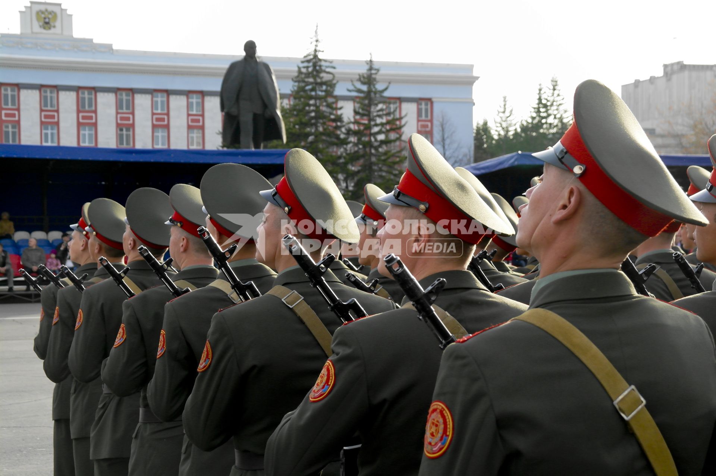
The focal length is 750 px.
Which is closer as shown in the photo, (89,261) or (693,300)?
(693,300)

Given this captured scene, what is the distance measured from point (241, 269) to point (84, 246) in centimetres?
310

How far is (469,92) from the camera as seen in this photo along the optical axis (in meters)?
56.5

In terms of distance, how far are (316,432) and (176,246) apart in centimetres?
229

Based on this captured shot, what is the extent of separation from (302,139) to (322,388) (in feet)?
120

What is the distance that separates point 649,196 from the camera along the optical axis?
1.56m

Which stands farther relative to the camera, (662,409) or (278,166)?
(278,166)

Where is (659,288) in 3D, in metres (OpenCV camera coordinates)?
(1.65, 0.28, 4.13)

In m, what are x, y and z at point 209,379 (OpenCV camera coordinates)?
(-0.53, 0.51, 2.71)

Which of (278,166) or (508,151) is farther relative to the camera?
(508,151)

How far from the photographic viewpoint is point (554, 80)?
63.5 metres

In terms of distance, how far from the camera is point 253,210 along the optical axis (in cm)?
379

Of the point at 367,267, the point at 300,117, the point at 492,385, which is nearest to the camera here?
the point at 492,385

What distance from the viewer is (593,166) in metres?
1.65

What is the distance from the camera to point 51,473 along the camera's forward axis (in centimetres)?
567

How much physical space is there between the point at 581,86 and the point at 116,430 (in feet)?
11.7

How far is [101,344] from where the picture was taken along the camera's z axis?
14.3ft

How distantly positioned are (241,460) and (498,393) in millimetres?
1598

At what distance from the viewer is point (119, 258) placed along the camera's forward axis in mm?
5625

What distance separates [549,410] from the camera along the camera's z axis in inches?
58.2

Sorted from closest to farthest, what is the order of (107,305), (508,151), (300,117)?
(107,305), (300,117), (508,151)

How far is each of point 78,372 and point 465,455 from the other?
342 cm

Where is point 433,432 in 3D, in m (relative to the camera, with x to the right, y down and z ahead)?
(0.15, 0.40, 1.55)
